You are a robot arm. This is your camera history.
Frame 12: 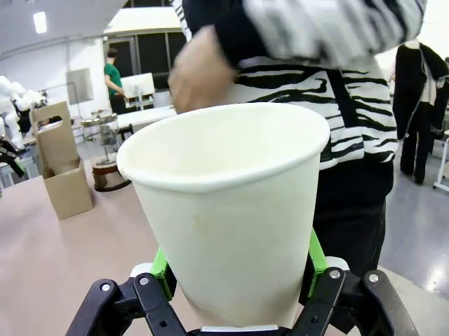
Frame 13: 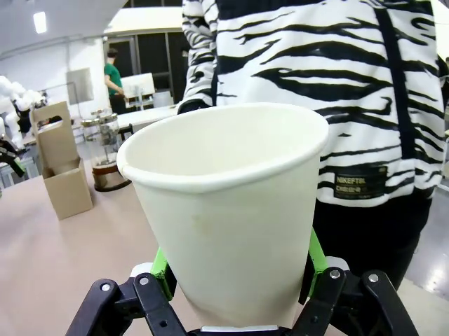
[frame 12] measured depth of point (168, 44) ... 19 feet
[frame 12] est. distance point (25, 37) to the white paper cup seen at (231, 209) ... 19 feet
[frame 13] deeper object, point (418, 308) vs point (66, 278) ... Point (418, 308)
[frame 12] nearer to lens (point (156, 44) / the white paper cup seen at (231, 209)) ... The white paper cup seen at (231, 209)
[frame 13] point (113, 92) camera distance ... 12 feet
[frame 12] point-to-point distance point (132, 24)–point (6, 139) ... 20 feet
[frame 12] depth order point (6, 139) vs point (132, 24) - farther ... Point (132, 24)
